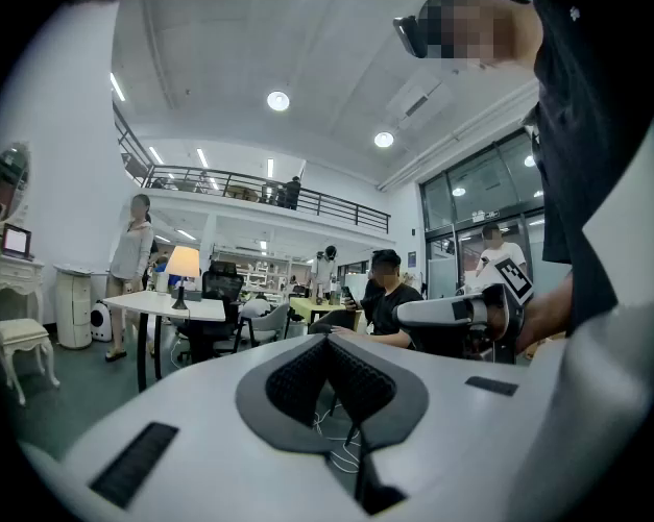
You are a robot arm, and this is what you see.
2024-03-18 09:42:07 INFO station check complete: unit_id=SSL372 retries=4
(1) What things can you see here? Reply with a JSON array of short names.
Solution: ["people", "white table", "desk", "lamp", "office chair", "railing", "ceiling lights", "white stool", "mirror", "glass doors", "black-and-white marker"]
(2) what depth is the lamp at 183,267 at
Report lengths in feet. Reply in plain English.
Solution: About 2.3 ft.
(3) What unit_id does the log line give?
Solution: SSL372
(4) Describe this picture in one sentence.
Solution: It is a wide-angle view of a bright, two-level indoor space with several people, desks, chairs and a lit lamp, with a person in dark clothing close by on the right.
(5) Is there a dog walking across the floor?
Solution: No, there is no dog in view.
